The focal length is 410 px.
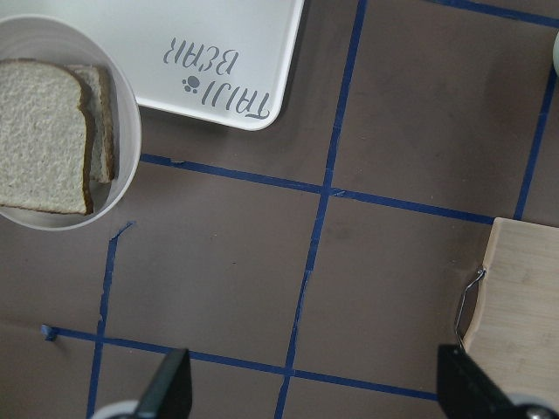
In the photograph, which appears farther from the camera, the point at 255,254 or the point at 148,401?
the point at 255,254

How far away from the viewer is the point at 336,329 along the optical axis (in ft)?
1.695

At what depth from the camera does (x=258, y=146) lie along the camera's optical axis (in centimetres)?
48.7

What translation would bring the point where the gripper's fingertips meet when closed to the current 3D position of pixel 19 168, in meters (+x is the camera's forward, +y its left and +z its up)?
(0.185, 0.235, 0.093)

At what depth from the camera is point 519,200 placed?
1.618 feet

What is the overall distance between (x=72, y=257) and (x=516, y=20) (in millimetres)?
599

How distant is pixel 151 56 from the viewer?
47.3 centimetres

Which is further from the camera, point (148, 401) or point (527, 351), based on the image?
point (527, 351)

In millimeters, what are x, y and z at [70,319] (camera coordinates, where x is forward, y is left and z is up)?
(514, 267, -139)

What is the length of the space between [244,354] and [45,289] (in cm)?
26.2

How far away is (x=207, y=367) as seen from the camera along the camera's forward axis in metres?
0.524

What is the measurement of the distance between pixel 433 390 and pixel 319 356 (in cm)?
15.6

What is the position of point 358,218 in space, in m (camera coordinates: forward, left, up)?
(0.498, -0.095, -0.011)

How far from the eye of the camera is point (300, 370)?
20.64 inches

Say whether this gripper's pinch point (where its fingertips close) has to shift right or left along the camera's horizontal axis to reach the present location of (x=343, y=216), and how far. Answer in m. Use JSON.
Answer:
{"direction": "right", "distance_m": 0.065}

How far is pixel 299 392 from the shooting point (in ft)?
1.733

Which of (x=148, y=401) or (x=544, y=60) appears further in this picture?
(x=544, y=60)

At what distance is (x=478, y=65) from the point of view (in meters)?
0.474

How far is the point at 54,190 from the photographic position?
348mm

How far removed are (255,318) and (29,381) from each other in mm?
310

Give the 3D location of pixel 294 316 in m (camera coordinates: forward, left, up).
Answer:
(0.515, -0.017, -0.136)

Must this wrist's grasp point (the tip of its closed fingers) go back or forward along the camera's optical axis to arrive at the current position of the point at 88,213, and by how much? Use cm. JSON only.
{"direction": "forward", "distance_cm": 19.7}

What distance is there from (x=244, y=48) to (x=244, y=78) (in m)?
0.033

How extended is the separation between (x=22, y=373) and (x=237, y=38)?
50.5 cm

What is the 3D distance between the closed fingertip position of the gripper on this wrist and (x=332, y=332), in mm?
374
